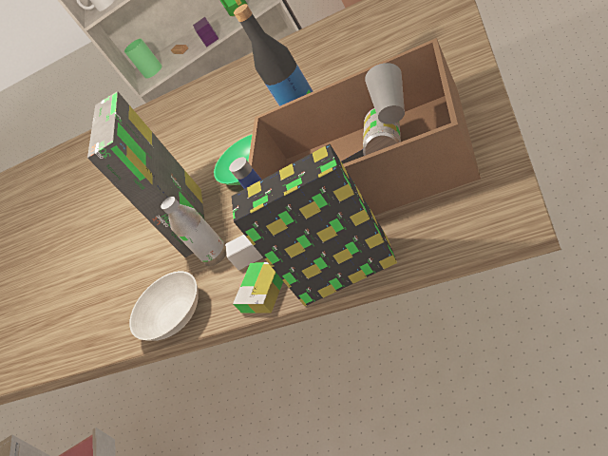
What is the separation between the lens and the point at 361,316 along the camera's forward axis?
205.5 centimetres

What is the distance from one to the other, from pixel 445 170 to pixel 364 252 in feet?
0.627

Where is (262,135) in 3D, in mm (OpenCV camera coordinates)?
(-82, -184, 1211)

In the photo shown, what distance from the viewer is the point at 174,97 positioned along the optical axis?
1799mm

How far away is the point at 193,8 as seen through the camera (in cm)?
218.7

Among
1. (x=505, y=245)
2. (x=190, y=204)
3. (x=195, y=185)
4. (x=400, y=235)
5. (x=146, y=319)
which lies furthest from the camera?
(x=195, y=185)

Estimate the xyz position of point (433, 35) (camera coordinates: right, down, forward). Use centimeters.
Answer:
(28.3, -41.9, 133.4)

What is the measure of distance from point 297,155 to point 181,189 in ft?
0.824

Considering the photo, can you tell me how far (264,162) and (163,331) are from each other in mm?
367

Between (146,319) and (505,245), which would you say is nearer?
(505,245)

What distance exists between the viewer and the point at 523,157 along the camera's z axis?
0.973 meters

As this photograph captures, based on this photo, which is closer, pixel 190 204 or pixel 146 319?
pixel 146 319

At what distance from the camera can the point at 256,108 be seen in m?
1.506

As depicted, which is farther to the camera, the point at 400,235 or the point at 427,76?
the point at 427,76

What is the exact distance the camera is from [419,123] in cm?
115.4

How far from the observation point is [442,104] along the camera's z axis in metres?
1.156

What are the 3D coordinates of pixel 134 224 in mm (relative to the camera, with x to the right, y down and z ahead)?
(-397, -8, 1426)

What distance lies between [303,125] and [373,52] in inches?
12.35

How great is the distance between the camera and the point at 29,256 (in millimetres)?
1578

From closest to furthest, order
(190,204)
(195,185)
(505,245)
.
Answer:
(505,245), (190,204), (195,185)

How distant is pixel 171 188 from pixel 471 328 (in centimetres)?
105.3

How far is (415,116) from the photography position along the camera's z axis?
1.173 m

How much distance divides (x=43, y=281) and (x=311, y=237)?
0.858 m
